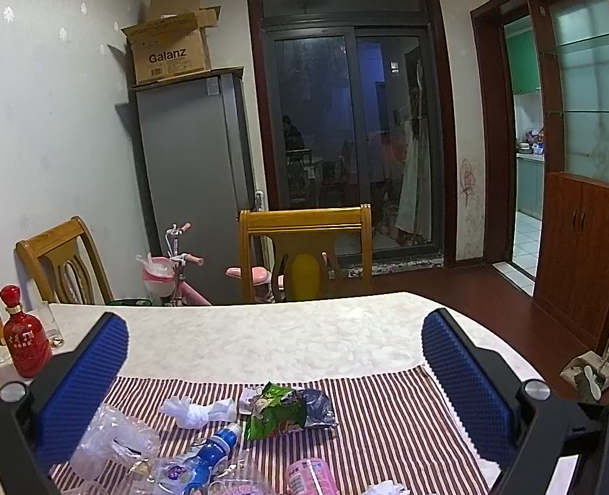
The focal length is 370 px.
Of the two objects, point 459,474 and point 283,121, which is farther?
point 283,121

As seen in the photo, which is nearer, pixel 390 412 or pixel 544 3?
pixel 390 412

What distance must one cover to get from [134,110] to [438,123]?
226.6 centimetres

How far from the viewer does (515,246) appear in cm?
319.1

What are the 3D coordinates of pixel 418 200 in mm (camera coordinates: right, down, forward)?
(1004, -398, 3076)

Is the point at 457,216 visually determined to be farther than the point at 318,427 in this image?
Yes

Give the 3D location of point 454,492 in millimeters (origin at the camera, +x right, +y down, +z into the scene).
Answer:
(191, 310, 352)

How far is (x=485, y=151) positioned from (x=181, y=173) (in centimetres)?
234.7

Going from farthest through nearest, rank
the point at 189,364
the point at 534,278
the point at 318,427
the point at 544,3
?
the point at 534,278, the point at 544,3, the point at 189,364, the point at 318,427

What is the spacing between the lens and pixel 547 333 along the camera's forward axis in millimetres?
1818

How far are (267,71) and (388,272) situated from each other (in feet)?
6.231

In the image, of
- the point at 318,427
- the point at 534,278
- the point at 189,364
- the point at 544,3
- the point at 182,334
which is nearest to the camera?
the point at 318,427

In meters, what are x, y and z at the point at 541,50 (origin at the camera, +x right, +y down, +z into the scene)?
(1.530, -1.167, 1.679)

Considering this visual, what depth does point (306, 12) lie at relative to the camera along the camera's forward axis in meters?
2.437

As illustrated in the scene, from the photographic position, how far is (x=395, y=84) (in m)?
2.717

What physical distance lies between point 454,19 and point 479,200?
1.512 m

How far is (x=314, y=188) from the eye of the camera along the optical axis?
2903mm

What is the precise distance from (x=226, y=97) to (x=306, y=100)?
101.5 cm

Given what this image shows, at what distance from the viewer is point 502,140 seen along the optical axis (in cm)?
261.2

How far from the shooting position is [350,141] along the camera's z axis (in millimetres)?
2797

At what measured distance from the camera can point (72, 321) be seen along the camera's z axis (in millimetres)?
832

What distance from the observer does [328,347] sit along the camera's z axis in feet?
2.370

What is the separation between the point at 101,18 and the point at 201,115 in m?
0.804
